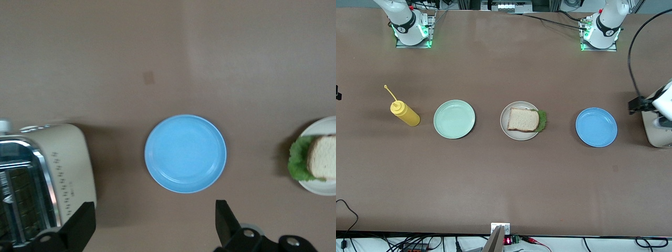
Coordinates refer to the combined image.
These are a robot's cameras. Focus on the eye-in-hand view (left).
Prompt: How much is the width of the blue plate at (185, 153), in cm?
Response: approximately 20.2 centimetres

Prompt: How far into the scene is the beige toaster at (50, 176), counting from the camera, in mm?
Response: approximately 349 millimetres

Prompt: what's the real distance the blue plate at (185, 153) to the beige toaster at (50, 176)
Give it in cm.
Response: approximately 29.6 centimetres

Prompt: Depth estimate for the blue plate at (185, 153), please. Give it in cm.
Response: approximately 51.3 centimetres

